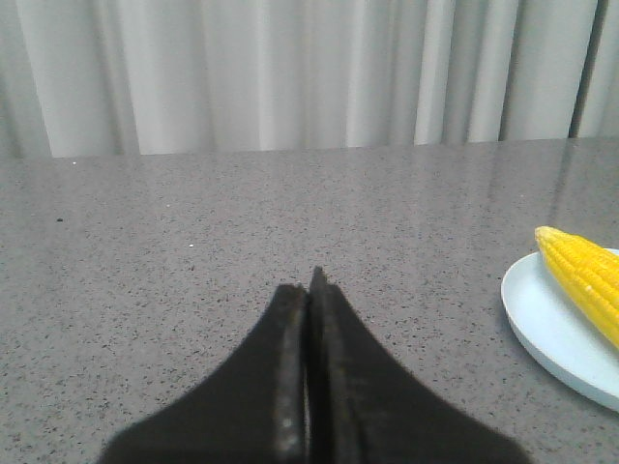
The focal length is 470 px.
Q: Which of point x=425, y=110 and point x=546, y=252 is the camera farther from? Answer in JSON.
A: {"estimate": "point x=425, y=110"}
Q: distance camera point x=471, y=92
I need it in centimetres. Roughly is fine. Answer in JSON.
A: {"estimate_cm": 73}
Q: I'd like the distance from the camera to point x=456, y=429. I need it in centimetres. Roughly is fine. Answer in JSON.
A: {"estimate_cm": 6}
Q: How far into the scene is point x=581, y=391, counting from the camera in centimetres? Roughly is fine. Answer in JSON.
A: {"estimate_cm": 29}
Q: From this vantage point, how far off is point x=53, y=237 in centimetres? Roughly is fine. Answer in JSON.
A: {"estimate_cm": 49}
